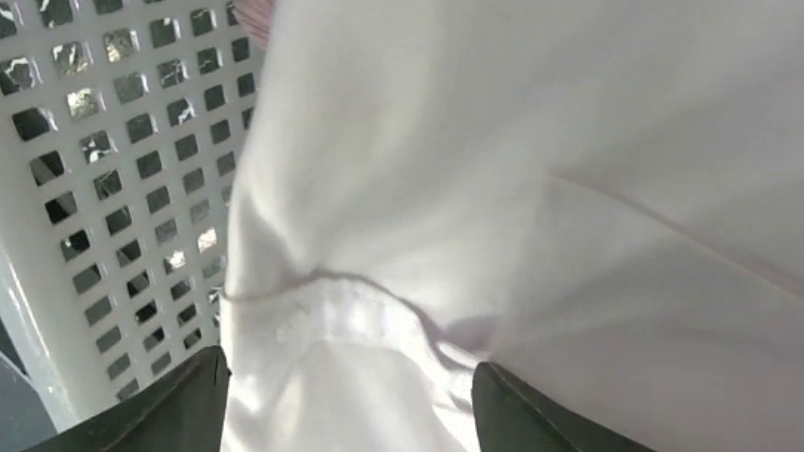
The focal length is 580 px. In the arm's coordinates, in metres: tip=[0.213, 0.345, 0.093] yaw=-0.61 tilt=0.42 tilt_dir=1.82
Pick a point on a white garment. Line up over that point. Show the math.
White garment: at (495, 151)
Spot straight below the gripper: (374, 309)
Offset right in the image ≈ 0.029 m
Offset up in the image ≈ 0.056 m
Image right, in the arm's axes = (cos(yaw), sin(yaw)) = (cos(-0.61), sin(-0.61)) = (0.820, -0.573)
Image up, in the arm's axes = (-sin(yaw), cos(yaw)) = (0.573, 0.820)
Move = offset right * image right + offset up * image up = 0.029 * (0.820, -0.573) + 0.056 * (0.573, 0.820) = (0.056, 0.029) m
Target = tip + move = (0.213, 0.345) + (0.056, 0.029) = (0.269, 0.374) m
Length of the move = sqrt(0.056^2 + 0.029^2) = 0.063 m
Already lined up (within 0.02 m)? 0.063 >= 0.02, so no
